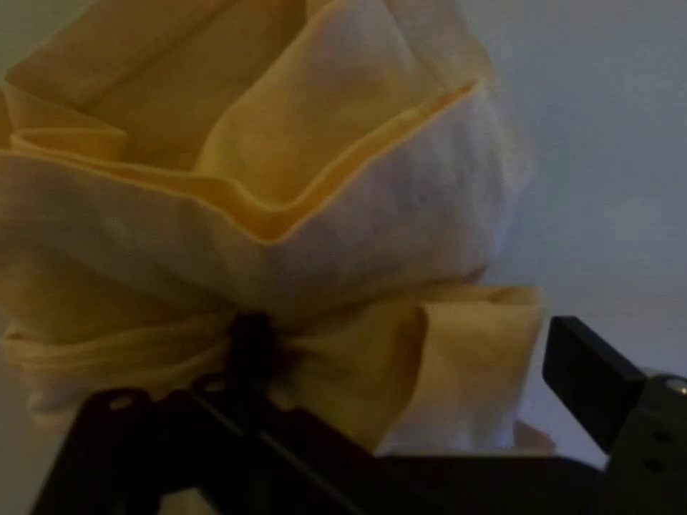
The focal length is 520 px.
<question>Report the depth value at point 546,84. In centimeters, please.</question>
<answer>15.9</answer>
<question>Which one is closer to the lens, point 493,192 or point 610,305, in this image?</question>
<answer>point 493,192</answer>
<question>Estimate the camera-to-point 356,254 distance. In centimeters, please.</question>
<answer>13.7</answer>
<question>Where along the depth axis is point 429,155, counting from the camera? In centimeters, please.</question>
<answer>13.4</answer>
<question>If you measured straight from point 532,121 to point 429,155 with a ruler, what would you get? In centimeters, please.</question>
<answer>4.8</answer>
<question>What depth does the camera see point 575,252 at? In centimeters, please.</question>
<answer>17.8</answer>
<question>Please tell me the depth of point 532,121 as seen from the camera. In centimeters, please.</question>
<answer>16.2</answer>
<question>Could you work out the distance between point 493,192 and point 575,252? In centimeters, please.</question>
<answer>4.8</answer>
